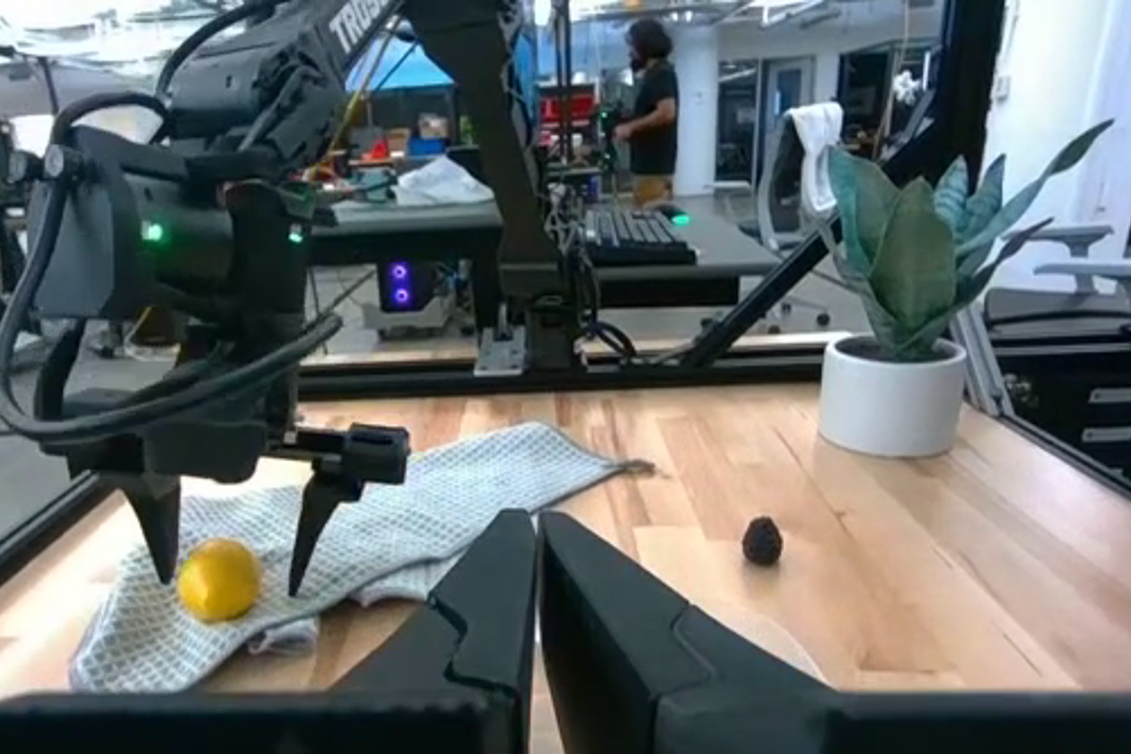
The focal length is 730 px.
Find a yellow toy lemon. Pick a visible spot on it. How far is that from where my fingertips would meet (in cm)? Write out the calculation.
Where the fingertips would meet: pixel (534, 541), depth ≈ 11.0 cm
Yellow toy lemon: pixel (217, 585), depth ≈ 39.5 cm
Forward = object depth − fingertip depth = 39.5 − 11.0 = 28.5 cm
Right of the fingertips ≈ -14.5 cm
Down from the fingertips ≈ 7.4 cm
Distance = √(forward² + right² + down²) = √(28.5² + (-14.5)² + 7.4²) = 32.8 cm
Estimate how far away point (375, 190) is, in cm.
135.0
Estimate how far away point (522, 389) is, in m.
0.770
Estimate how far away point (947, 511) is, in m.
0.490
